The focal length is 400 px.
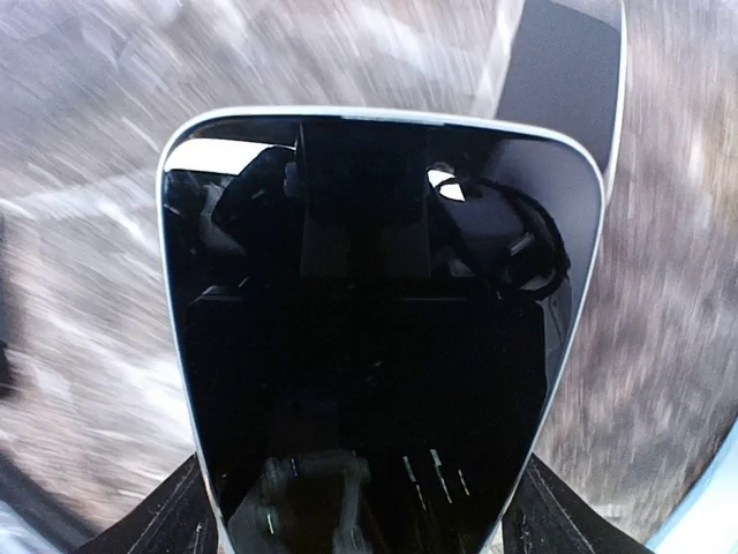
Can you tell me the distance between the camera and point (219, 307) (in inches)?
2.40

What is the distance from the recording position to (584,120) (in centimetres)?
17.2

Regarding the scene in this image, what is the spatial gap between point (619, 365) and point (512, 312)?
154mm

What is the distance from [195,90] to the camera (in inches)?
8.38

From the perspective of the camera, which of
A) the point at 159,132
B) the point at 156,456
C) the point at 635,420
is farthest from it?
the point at 159,132

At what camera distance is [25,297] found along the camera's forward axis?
0.703 ft

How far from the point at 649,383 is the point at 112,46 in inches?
16.66

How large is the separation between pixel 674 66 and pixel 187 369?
12.25 inches

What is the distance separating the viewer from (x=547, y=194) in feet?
0.18

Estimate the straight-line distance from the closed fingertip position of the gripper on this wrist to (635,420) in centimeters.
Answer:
16.2

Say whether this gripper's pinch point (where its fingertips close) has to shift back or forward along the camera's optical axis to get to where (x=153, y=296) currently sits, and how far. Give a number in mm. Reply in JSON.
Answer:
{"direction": "forward", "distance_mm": 107}

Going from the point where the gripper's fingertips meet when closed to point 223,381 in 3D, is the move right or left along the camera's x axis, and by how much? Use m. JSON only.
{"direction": "left", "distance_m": 0.024}

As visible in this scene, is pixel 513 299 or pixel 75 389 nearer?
pixel 513 299

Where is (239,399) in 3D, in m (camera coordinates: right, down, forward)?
(-0.021, 0.022, 0.067)

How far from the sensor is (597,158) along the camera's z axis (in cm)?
16.9

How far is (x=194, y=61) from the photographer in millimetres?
216

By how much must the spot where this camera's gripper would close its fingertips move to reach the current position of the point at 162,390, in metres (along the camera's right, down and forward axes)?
(-0.108, 0.010, 0.100)

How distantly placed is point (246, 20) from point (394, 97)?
0.394 ft

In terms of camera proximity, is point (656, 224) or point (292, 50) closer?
point (656, 224)

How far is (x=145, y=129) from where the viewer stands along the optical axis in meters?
0.21

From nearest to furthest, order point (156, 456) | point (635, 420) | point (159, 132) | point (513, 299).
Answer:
1. point (513, 299)
2. point (635, 420)
3. point (156, 456)
4. point (159, 132)

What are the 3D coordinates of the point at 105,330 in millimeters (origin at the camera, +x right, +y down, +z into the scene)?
(-151, 31, 202)

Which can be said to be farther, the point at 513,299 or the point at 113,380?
the point at 113,380

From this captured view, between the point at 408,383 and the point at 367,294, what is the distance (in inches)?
0.73

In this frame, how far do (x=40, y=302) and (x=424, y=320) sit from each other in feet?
0.90

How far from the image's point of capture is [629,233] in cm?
17.4

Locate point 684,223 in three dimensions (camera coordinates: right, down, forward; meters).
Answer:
(0.185, -0.031, 0.170)
